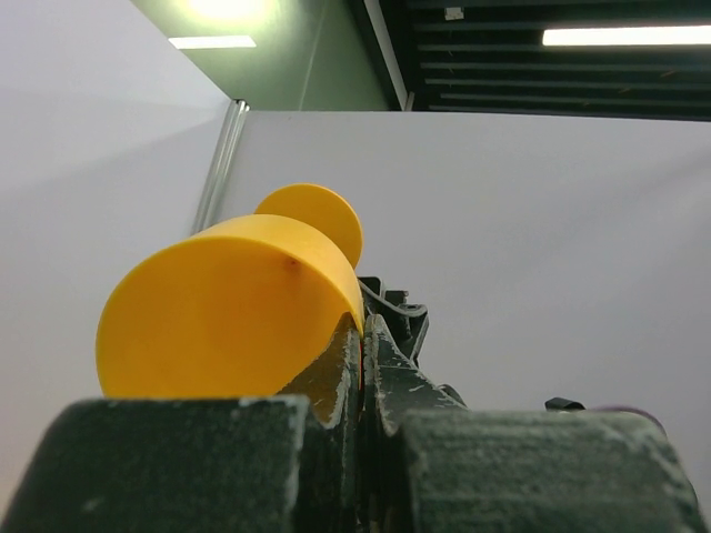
In terms of distance to the camera, between the point at (x=23, y=30) and the point at (x=639, y=20) the larger belongs to the point at (x=639, y=20).
Measured in 3D, the distance from the point at (x=104, y=68) to the point at (x=34, y=247) is 31.6 centimetres.
Along the optical axis, the point at (x=532, y=46) is offset behind the point at (x=539, y=270) by 151.0 centimetres.
The point at (x=34, y=247) is at a depth of 65.8 centimetres.
The 3D distance between the point at (x=539, y=270) and the point at (x=23, y=30) comes to 87.9 centimetres.
